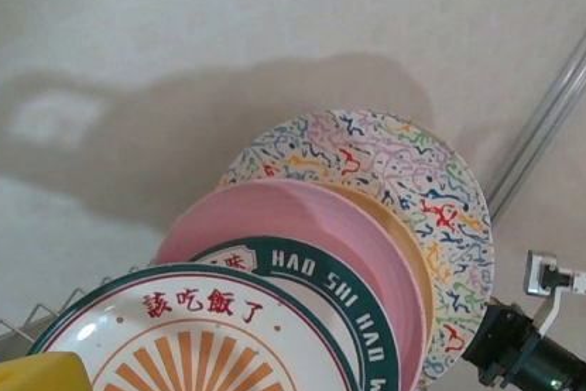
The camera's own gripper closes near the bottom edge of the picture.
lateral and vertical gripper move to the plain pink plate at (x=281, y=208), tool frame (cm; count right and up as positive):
[-6.0, -11.0]
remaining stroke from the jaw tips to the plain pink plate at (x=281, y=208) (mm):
260
